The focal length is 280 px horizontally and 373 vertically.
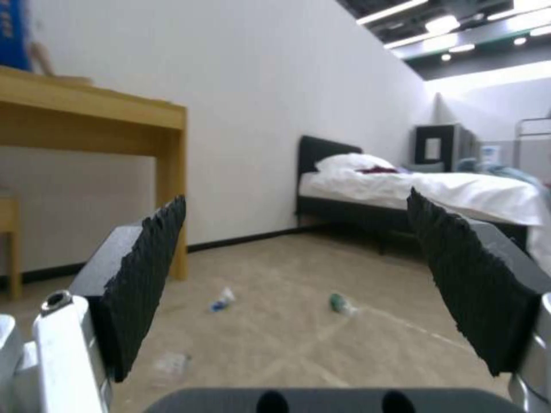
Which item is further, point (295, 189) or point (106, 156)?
point (295, 189)

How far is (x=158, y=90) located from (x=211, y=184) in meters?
0.674

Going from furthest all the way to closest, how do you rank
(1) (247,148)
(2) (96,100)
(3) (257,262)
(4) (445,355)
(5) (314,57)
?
(5) (314,57), (1) (247,148), (3) (257,262), (2) (96,100), (4) (445,355)

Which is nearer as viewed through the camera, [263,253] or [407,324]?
[407,324]

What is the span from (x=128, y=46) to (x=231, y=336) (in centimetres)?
158.5

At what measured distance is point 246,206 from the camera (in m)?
2.632

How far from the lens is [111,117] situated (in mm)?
1420

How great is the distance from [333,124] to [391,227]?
4.961 feet

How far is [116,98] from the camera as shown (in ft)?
4.698

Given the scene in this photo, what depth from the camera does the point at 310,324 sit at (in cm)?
130.2

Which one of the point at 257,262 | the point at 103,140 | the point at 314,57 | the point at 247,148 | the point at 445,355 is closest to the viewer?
the point at 445,355

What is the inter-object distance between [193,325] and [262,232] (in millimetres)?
1581

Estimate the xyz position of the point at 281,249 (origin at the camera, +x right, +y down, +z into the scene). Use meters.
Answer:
(0.045, 0.297, 2.495)

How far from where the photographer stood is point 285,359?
1040 mm

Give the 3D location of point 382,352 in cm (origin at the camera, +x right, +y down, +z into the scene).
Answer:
(42.7, 44.6, 112.1)

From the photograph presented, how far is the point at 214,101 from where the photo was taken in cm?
233.4

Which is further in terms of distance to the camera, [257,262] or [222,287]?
[257,262]

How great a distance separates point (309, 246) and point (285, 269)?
694 millimetres

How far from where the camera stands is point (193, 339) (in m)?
1.134

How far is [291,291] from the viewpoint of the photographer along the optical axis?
5.394 ft

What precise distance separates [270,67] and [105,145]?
1.626 meters

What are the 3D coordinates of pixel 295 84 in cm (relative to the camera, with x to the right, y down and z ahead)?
(20.3, -98.7, 302.6)

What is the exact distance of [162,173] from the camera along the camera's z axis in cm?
182.0
